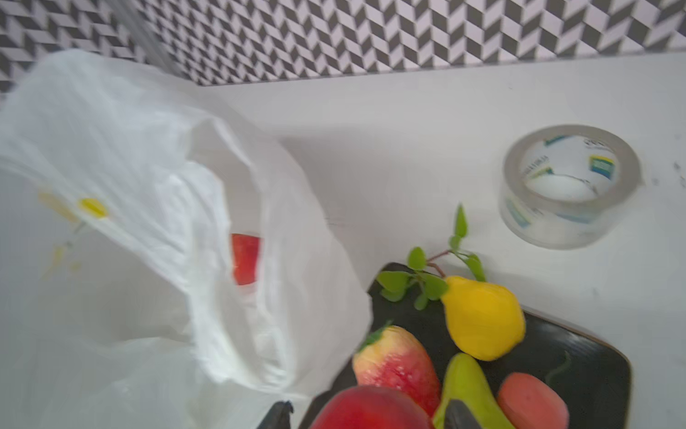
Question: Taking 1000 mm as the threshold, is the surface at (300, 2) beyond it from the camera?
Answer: No.

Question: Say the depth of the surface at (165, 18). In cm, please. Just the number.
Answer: 61.6

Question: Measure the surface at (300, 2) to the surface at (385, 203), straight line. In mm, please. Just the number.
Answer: 360

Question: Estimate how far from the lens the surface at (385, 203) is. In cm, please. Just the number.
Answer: 35.6

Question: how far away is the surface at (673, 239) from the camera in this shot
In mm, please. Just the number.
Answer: 250

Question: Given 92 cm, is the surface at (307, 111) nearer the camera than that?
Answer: Yes.

